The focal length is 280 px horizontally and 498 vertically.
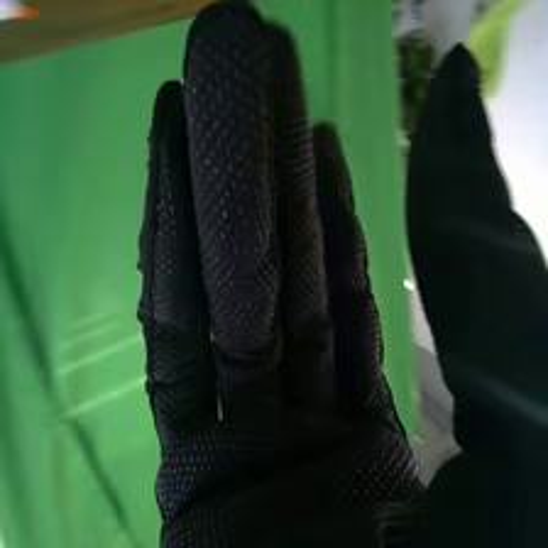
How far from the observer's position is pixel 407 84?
256.8 centimetres

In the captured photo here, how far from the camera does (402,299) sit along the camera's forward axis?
4.235 feet

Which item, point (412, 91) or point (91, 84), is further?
point (412, 91)

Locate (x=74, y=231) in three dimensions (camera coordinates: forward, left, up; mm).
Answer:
(1061, 783, 90)

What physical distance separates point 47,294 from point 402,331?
59.43 inches

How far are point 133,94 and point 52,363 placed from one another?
0.685 metres

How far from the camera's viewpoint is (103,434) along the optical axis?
46.62 inches

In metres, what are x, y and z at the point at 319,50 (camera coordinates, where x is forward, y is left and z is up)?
(1.114, -0.172, 0.506)

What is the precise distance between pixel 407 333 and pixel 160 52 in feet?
4.259

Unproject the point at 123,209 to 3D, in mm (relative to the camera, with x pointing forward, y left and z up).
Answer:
(1098, 612, 142)

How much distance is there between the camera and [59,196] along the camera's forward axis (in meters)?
1.034

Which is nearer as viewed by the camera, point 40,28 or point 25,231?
point 40,28

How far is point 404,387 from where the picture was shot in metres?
1.342

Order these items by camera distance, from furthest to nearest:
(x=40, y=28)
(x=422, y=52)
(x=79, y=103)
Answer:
(x=422, y=52) > (x=79, y=103) > (x=40, y=28)

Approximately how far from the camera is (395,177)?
123.7cm

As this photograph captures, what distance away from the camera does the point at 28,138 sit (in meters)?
0.991

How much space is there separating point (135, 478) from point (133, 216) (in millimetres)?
665

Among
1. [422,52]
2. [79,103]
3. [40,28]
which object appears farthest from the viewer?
[422,52]

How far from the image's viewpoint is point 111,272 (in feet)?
3.659

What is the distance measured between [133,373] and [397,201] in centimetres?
124.3

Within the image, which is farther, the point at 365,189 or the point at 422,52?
the point at 422,52

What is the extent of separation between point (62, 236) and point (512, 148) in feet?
10.809

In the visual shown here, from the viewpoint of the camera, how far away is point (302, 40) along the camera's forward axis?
1091 millimetres
